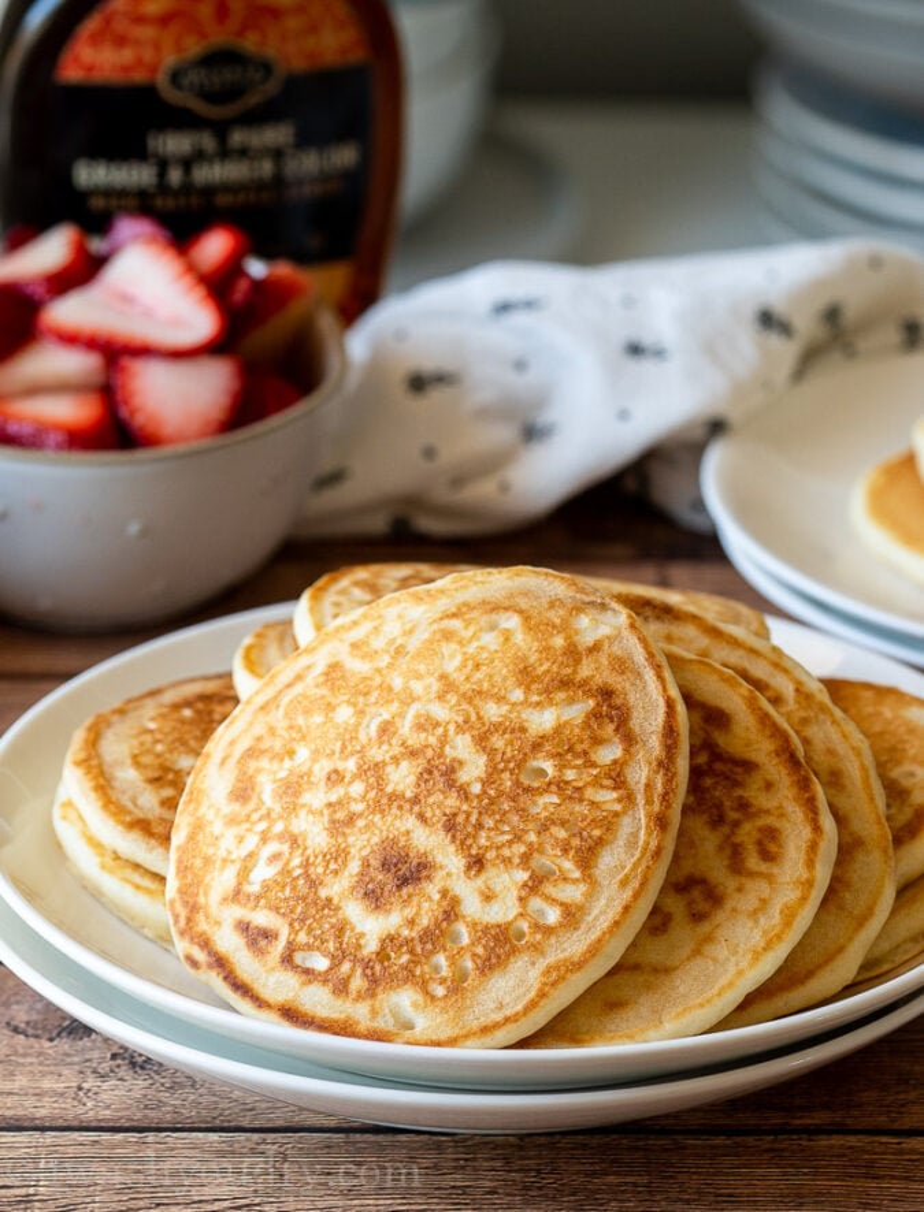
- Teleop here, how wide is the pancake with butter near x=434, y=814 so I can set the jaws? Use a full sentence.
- A grasp on the pancake with butter near x=434, y=814 requires a jaw opening of about 107mm.
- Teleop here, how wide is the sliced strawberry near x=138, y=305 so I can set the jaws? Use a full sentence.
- A grasp on the sliced strawberry near x=138, y=305 requires a jaw opening of about 29mm.
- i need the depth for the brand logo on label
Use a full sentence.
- In this image, the depth of the brand logo on label is roughly 694mm.
